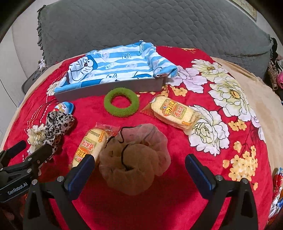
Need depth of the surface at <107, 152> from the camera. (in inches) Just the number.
4.7
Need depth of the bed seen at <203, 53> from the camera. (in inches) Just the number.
15.1
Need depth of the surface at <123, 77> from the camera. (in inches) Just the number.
11.1
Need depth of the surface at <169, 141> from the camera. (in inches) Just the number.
6.6
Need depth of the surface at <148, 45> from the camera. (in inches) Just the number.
12.2
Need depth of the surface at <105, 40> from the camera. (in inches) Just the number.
18.9
